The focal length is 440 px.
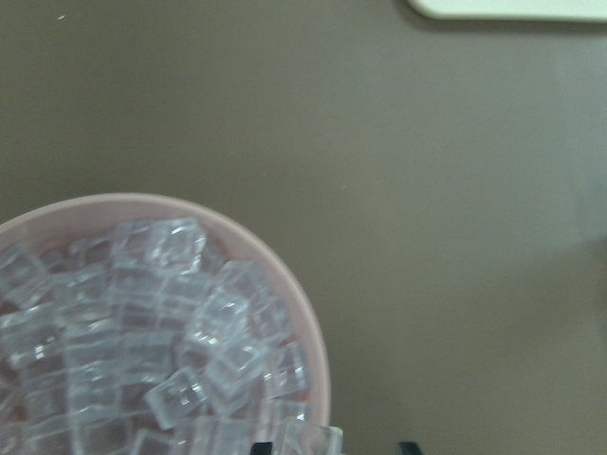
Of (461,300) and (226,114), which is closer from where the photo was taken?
(226,114)

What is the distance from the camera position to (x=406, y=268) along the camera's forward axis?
0.35 metres

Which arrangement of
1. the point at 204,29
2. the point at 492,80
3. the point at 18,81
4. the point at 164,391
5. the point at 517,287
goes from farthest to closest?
the point at 492,80 > the point at 517,287 > the point at 204,29 > the point at 18,81 > the point at 164,391

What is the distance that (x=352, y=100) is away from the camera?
1.178ft

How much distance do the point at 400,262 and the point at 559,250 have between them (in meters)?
0.15

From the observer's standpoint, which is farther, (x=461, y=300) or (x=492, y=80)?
(x=492, y=80)

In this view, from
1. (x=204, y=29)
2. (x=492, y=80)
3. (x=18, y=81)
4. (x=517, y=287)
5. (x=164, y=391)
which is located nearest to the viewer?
(x=164, y=391)

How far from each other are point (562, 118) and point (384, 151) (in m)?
0.19

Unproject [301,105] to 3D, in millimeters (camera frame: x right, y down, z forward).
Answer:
(-2, -98, 347)

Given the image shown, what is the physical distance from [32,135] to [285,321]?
0.682 ft

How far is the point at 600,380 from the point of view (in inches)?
14.74

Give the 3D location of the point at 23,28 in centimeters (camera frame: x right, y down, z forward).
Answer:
(-19.3, -13.9, 30.2)

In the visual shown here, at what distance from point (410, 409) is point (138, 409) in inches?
7.51

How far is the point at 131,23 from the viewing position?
32.2 centimetres

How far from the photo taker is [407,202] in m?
0.36

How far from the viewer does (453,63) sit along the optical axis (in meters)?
0.39

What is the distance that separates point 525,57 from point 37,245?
0.43 metres

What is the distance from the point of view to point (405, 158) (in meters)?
0.36

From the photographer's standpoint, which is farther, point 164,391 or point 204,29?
point 204,29

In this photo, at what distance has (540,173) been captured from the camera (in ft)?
1.30

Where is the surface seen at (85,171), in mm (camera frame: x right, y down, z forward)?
(-147, -40, 297)

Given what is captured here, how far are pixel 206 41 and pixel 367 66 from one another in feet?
0.43

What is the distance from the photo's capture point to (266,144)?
0.33m
